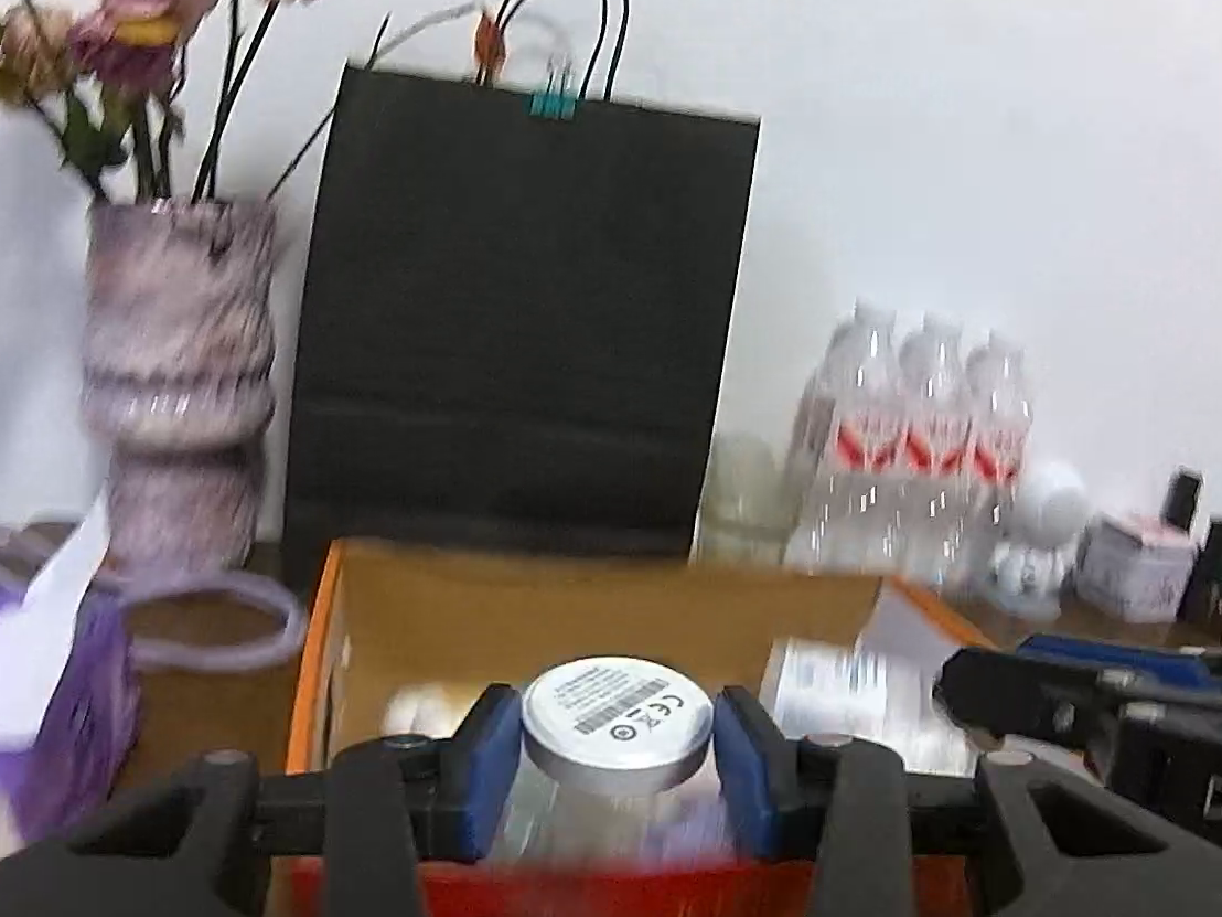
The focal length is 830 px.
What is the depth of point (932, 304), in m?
0.62
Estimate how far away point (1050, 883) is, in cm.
6.4
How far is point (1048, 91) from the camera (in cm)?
56.7
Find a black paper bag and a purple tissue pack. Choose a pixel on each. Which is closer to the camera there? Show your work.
Black paper bag: pixel (520, 288), depth ≈ 46.0 cm
Purple tissue pack: pixel (11, 796), depth ≈ 19.8 cm
Depths: 19.8 < 46.0
Closer: purple tissue pack
